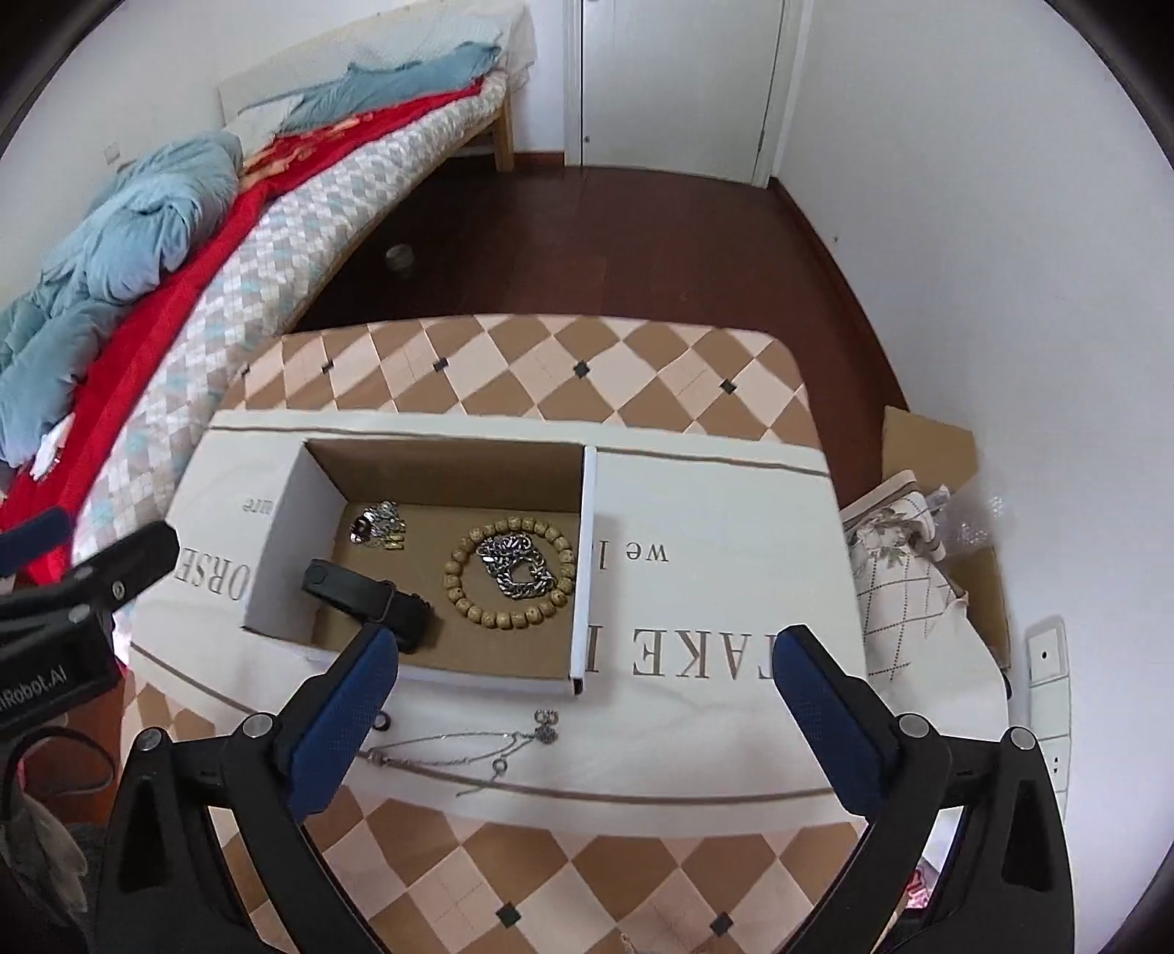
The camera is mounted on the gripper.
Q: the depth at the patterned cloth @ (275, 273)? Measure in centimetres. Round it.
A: 48 cm.
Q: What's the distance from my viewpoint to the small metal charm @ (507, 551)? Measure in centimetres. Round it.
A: 28 cm.
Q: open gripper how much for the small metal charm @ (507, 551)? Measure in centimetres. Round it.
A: 3 cm.
